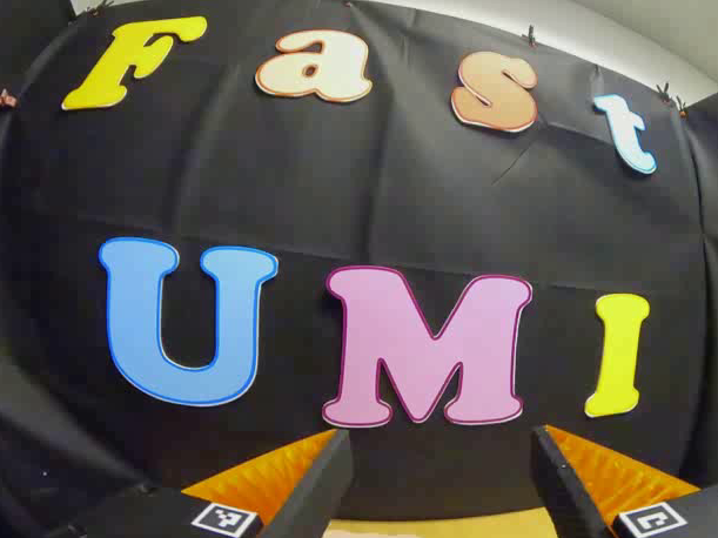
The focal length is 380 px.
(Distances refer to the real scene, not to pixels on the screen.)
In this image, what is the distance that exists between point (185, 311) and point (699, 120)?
1.702 meters

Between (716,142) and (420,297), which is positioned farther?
(716,142)

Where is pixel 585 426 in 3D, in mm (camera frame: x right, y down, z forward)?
(447, 383, 611)

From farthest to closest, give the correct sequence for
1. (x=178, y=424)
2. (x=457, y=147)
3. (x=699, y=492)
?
(x=457, y=147), (x=178, y=424), (x=699, y=492)

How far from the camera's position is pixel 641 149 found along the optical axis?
789 mm

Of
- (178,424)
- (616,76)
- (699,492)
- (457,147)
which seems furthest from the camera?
(616,76)

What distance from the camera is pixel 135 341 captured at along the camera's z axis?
58.3 cm

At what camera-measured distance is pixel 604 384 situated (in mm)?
624

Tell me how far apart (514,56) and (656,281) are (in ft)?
2.580

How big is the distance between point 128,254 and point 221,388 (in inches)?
12.63

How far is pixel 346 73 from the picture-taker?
734 mm

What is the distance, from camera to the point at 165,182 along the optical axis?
65.8 centimetres

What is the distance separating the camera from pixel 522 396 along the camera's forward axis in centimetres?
61.9

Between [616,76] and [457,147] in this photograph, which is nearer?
[457,147]

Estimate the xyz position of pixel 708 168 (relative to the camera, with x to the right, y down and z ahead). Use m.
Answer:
(1.101, -0.377, 0.781)

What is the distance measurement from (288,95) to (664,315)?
1031mm

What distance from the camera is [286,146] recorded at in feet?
2.289

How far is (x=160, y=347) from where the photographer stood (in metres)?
0.587

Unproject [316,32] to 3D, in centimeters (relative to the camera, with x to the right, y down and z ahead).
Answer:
(-14.3, -65.3, 75.9)

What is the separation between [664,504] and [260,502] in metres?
0.112

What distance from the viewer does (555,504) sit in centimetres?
8.9

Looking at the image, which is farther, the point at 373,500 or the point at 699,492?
the point at 373,500

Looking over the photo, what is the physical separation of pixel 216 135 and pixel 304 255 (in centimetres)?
34.6
